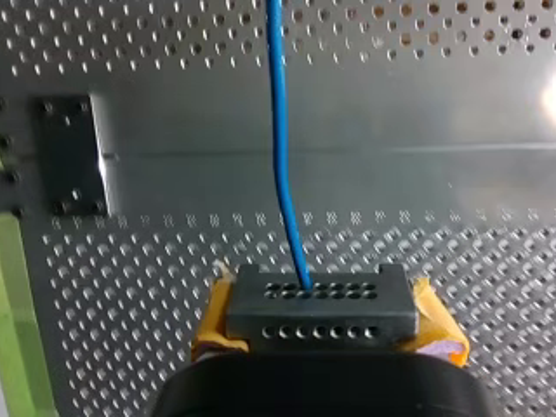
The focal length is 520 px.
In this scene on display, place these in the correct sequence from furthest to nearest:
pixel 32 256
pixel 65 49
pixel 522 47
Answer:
pixel 32 256, pixel 65 49, pixel 522 47

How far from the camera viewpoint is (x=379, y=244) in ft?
1.417

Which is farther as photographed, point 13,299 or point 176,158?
point 13,299

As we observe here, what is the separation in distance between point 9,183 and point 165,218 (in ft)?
0.447

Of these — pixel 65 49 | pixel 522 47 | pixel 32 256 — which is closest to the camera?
pixel 522 47

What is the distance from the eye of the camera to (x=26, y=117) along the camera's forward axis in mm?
449

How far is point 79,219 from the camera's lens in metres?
0.465

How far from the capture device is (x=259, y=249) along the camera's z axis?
448 mm

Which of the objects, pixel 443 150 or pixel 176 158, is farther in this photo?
pixel 176 158

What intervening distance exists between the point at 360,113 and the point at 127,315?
0.273 meters

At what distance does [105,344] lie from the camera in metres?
0.492

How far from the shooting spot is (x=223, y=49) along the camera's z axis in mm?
415

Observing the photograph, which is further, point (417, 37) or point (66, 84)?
point (66, 84)

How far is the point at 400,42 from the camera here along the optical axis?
1.284 ft

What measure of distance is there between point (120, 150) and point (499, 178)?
0.308 meters

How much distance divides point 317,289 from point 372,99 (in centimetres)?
30.5

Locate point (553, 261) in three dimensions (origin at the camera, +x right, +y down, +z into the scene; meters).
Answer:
(0.224, 0.043, 0.413)

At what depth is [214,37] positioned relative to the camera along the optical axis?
0.410 metres

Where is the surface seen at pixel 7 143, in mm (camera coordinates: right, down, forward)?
(-224, -54, 455)

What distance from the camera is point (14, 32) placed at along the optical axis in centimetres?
43.3

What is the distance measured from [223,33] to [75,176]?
0.562ft

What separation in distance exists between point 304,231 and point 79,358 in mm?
249

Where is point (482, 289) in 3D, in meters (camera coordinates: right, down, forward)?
(0.171, 0.068, 0.427)
